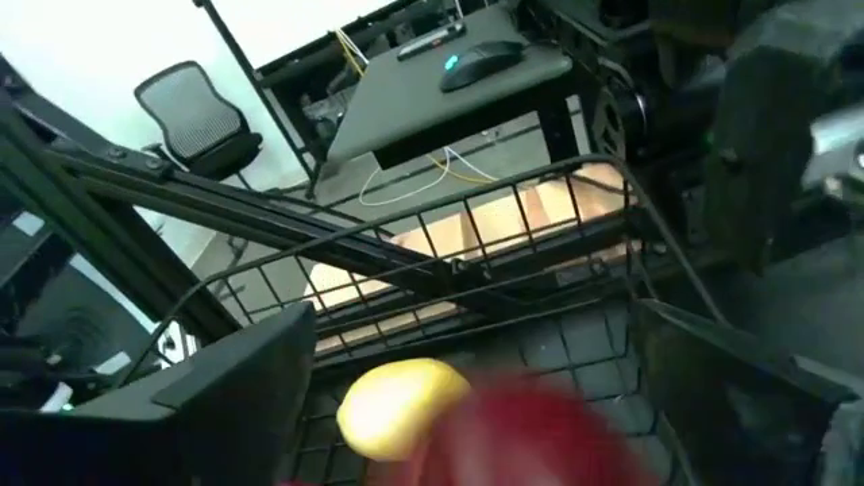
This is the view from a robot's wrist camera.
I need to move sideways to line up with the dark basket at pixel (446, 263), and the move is 5 mm to the left.
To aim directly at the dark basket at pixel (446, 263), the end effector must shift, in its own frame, down.
